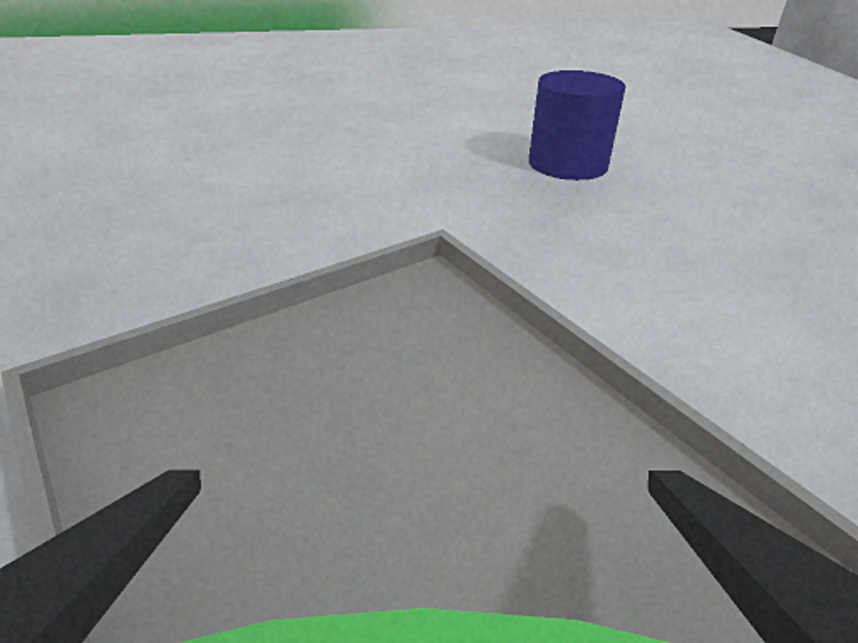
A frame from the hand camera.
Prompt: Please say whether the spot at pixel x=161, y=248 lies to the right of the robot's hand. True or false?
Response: false

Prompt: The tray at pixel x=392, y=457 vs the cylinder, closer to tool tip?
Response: the tray

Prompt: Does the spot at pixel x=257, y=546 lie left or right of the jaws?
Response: left

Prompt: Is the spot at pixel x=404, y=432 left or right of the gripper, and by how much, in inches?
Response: 0.2 in to the left

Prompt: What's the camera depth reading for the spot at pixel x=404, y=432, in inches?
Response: around 7.0 in

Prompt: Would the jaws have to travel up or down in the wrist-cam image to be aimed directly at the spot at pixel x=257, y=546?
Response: down

